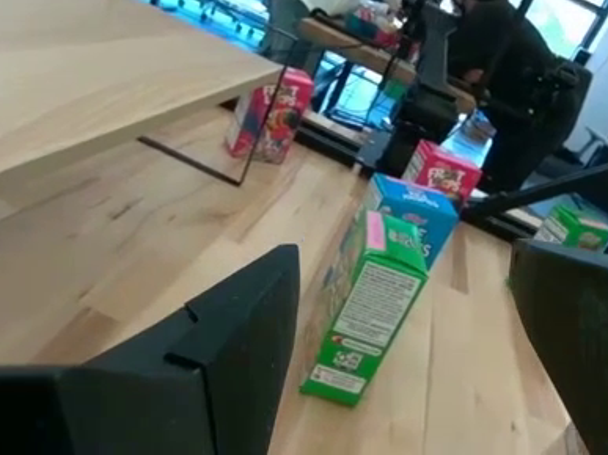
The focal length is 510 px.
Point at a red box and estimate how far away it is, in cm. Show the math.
Location: (437, 170)
Edges: (411, 157), (473, 188)
Apparent size = √((473 − 411)² + (188 − 157)²) = 69 px
Physical size ≈ 8.4 cm
Depth = focal length × physical size ÷ apparent size = 510 × 8.4 ÷ 69 = 62.1 cm
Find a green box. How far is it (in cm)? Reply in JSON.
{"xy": [574, 228], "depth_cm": 59.2}
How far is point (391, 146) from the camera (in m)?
0.767
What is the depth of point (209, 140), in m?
0.662
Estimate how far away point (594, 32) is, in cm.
402.2
